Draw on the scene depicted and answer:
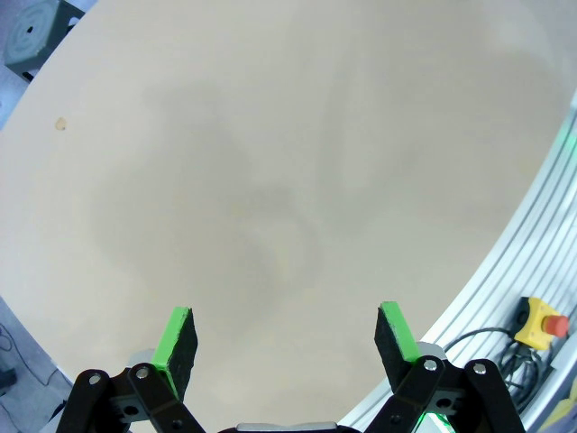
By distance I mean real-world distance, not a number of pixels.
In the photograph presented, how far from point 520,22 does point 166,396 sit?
56.8cm

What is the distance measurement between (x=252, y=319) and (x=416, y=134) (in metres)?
0.265

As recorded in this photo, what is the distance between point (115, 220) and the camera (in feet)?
1.076

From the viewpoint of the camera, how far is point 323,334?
336mm

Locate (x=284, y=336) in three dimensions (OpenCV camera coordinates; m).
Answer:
(-0.003, 0.122, 0.335)

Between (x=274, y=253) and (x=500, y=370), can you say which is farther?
(x=500, y=370)

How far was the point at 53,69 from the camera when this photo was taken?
319 millimetres

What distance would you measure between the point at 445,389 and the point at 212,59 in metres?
0.357

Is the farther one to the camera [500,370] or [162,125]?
[500,370]

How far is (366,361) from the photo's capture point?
33.8 centimetres

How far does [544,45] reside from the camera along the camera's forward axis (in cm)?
32.8

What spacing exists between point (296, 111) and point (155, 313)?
0.265 metres

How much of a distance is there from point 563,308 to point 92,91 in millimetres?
884

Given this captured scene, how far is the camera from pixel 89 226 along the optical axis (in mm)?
328

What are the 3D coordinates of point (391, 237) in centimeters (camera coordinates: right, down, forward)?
(11.0, 1.6, 33.3)

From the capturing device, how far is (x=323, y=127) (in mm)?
328

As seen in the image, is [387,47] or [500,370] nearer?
[387,47]

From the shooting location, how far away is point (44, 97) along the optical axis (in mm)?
320

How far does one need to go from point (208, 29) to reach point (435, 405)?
390 mm

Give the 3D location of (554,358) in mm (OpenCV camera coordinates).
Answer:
(555, 283, 470)

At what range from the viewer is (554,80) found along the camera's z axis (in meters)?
0.329
